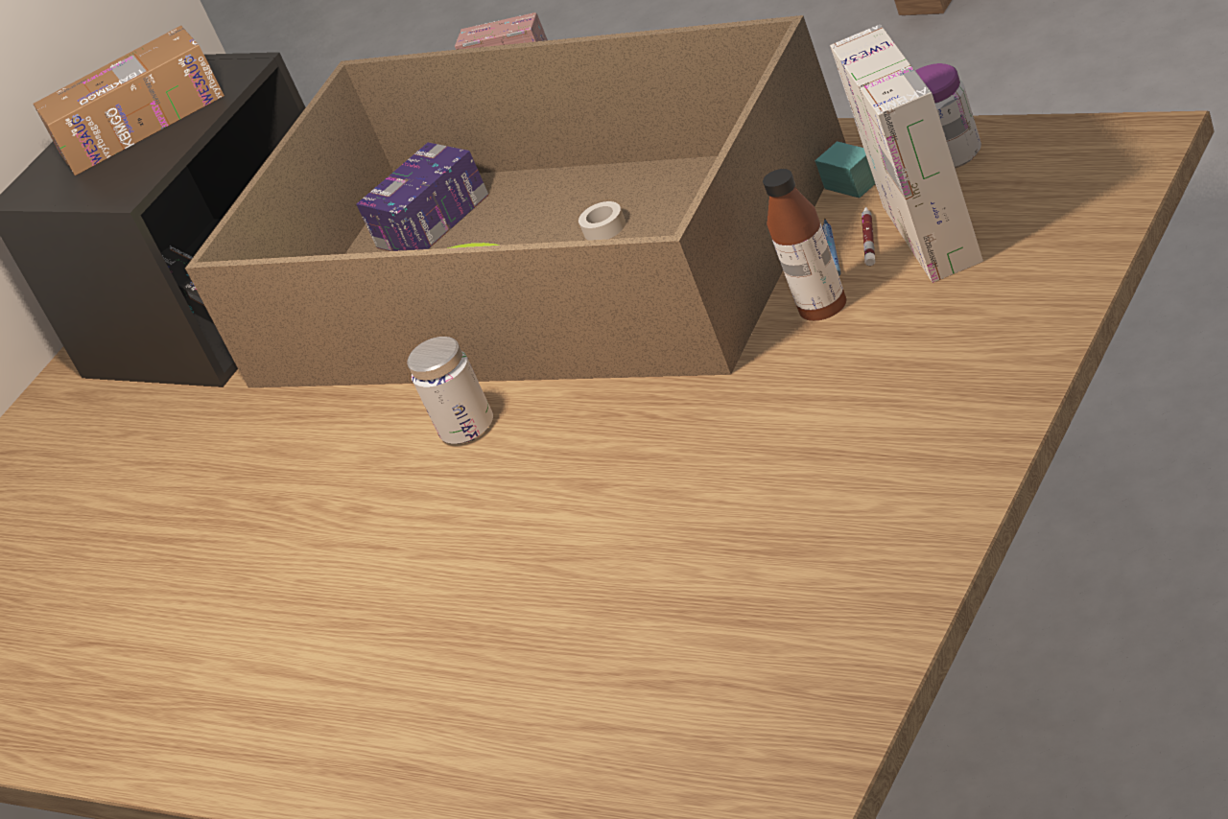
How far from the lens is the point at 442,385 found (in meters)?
2.646

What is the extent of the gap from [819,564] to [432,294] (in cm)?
57.7

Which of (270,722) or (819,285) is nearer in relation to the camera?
(270,722)

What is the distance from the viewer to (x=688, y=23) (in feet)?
15.048

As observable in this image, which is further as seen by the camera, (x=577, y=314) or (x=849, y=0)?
(x=849, y=0)

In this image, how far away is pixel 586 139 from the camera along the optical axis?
302.6cm

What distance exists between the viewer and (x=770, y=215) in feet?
8.537

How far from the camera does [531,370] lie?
2.738 metres

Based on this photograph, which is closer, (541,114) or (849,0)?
(541,114)

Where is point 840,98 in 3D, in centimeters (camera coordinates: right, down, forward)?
(36.6, -50.3, 421.7)

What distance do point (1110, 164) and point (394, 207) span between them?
817 mm

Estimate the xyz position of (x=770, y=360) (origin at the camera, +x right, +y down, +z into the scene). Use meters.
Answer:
(0.158, -0.050, 2.634)

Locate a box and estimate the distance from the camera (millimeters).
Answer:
(129, 100), 2904 millimeters

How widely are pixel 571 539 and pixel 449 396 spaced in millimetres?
236

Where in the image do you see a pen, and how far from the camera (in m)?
(868, 237), 2.728 m

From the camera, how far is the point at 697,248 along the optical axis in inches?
101.42

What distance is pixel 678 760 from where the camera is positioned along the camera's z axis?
7.296 feet

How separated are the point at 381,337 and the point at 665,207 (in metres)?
0.366

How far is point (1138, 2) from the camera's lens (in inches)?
163.14
